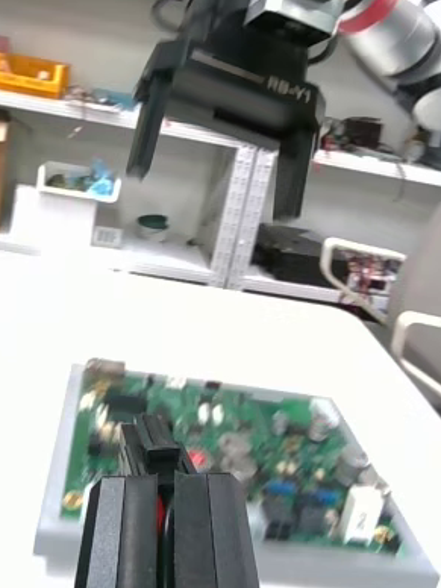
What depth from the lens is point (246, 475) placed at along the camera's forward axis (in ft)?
1.093

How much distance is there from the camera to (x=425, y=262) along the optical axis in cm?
167.1

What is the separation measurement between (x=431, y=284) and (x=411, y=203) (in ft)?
5.391

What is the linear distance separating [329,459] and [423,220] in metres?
2.994

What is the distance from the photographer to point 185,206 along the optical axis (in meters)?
2.971

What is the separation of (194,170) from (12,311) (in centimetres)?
220.1

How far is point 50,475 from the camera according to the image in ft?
1.038

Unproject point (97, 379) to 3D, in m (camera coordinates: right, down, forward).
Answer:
(-0.083, 0.057, 0.405)

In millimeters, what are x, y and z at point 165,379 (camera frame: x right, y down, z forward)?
(-40, 61, 437)

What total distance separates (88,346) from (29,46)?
235.3 cm

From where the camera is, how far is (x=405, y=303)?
1672 mm

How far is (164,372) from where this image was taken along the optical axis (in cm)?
74.5

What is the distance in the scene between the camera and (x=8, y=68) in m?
2.427

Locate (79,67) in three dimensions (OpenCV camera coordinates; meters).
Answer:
(-0.671, -1.080, 2.701)

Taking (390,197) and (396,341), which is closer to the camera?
(396,341)

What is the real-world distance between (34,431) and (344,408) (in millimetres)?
385

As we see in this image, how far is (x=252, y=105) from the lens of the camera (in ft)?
1.143

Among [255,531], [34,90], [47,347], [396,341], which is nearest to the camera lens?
[255,531]

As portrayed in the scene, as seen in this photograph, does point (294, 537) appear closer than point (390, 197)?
Yes

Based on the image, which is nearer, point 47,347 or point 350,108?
point 47,347

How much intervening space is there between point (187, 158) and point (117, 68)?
546 mm

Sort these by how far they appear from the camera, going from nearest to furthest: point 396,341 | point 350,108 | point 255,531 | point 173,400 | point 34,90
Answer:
point 255,531, point 173,400, point 396,341, point 34,90, point 350,108

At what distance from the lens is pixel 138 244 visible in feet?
9.553
